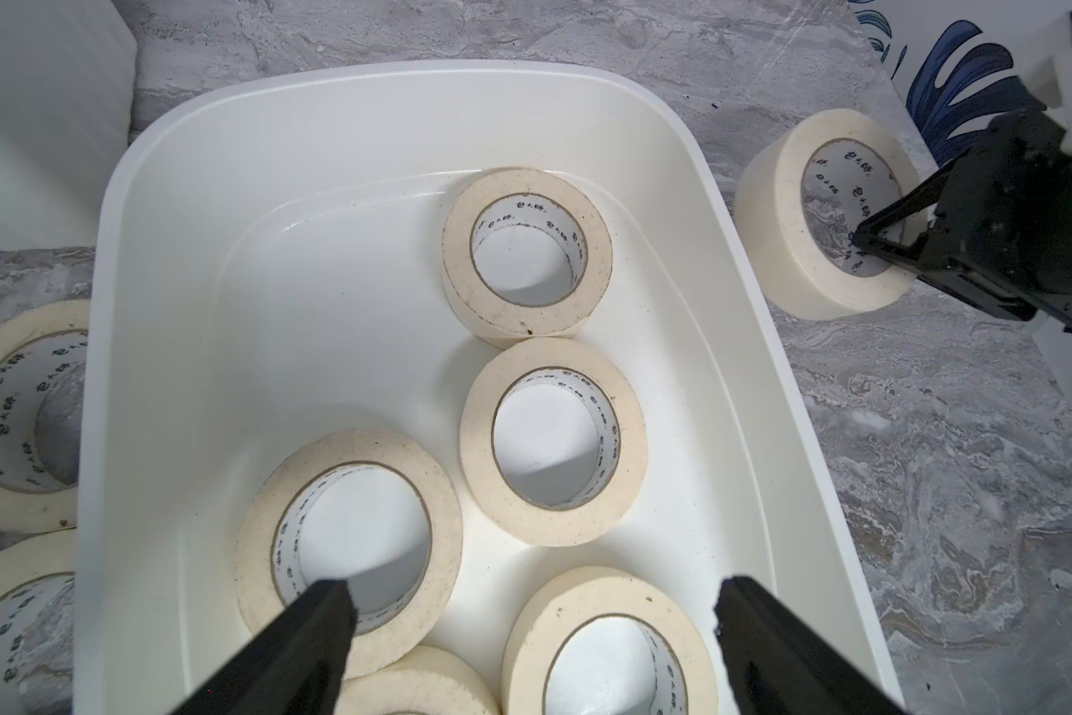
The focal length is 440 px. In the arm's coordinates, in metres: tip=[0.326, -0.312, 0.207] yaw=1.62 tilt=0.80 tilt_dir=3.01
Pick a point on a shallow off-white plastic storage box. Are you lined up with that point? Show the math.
Shallow off-white plastic storage box: pixel (277, 329)
Going straight down, the gripper lands at: (478, 545)
Gap right in the image ≈ -0.136 m
Gap up in the image ≈ 0.125 m
Image right, in the arm's axes = (cos(yaw), sin(yaw)) = (cos(1.62), sin(1.62)) = (-0.049, 0.999)
Image up, in the arm's axes = (-sin(yaw), cos(yaw)) = (-0.999, -0.049)
Move = gap right × image right + gap up × image up = -0.136 × (-0.049, 0.999) + 0.125 × (-0.999, -0.049) = (-0.118, -0.142) m
Target = tip + move = (0.326, -0.312) + (-0.118, -0.142) = (0.208, -0.454) m
Distance to move = √((-0.118)² + (-0.142)²) = 0.185 m
Lined up (within 0.02 m)? 0.185 ≥ 0.02, so no
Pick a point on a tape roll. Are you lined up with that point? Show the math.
Tape roll: pixel (833, 171)
Going straight down, the gripper lands at: (478, 545)
Gap right in the image ≈ 0.252 m
Gap up in the image ≈ 0.246 m
Image right, in the arm's axes = (cos(yaw), sin(yaw)) = (cos(1.62), sin(1.62)) = (-0.049, 0.999)
Image up, in the arm's axes = (-sin(yaw), cos(yaw)) = (-0.999, -0.049)
Move = gap right × image right + gap up × image up = 0.252 × (-0.049, 0.999) + 0.246 × (-0.999, -0.049) = (-0.258, 0.240) m
Target = tip + move = (0.326, -0.312) + (-0.258, 0.240) = (0.068, -0.072) m
Distance to move = √((-0.258)² + 0.240²) = 0.352 m
Lined up (within 0.02 m)? 0.352 ≥ 0.02, so no
